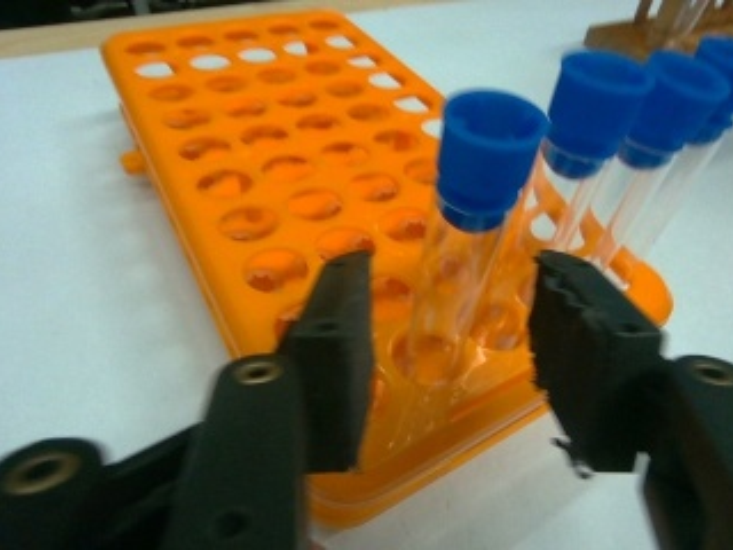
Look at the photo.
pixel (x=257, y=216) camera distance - 6 inches.
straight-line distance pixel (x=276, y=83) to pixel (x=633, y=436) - 8 inches.
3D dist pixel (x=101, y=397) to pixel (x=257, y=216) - 3 inches.
